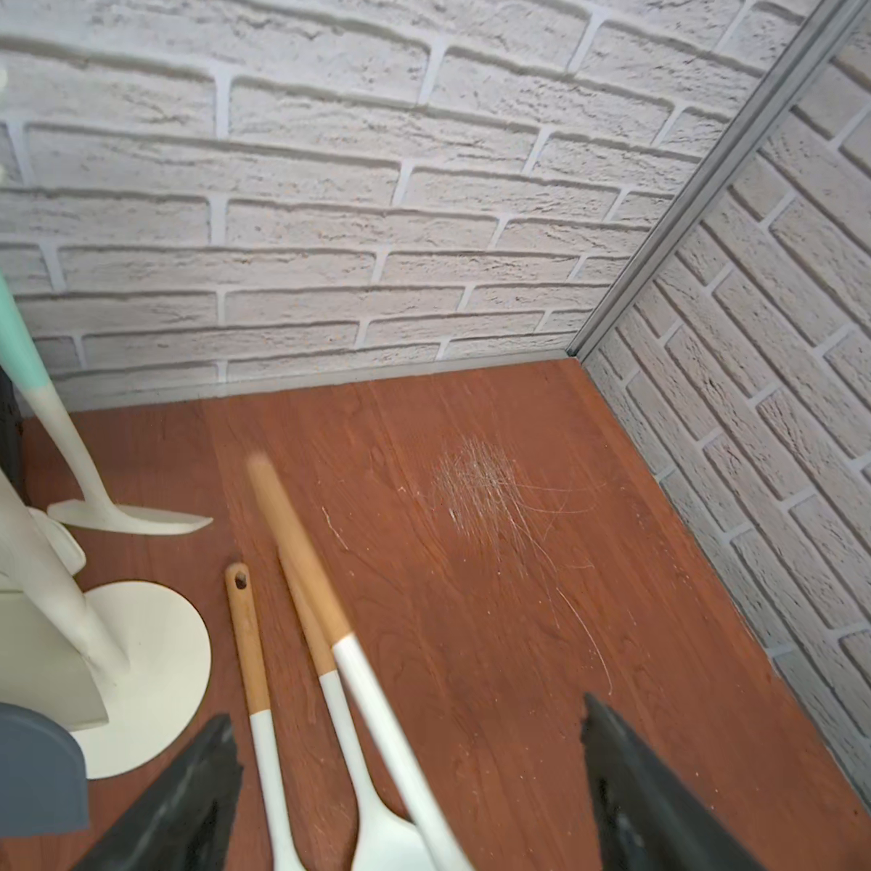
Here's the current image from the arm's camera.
1. How far does the handle near [235, 575] sit from the gripper fingertips, in centimeters? Leave out the unit.
40.5
